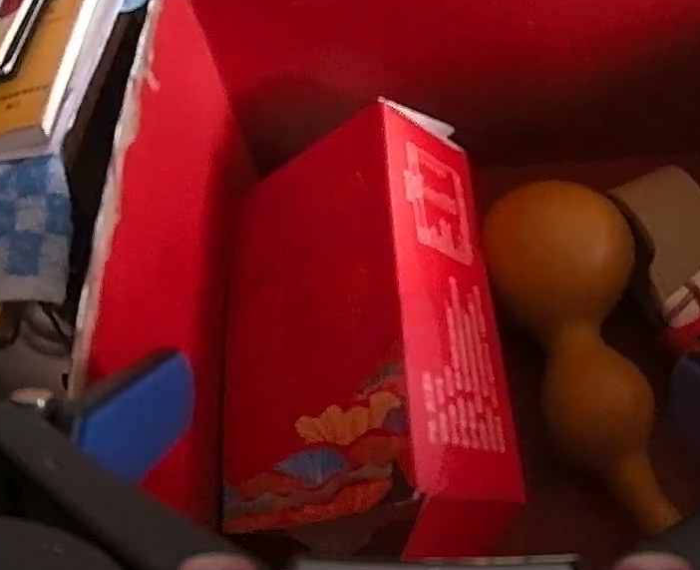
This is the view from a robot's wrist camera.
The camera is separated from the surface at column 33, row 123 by 36 centimetres.
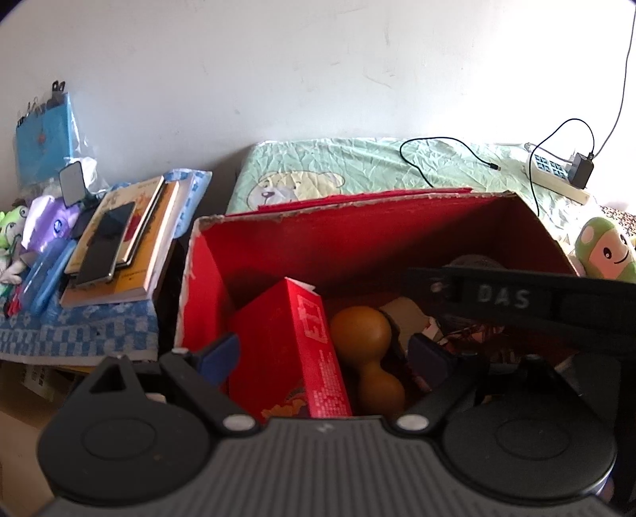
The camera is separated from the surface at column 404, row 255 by 27 centimetres.
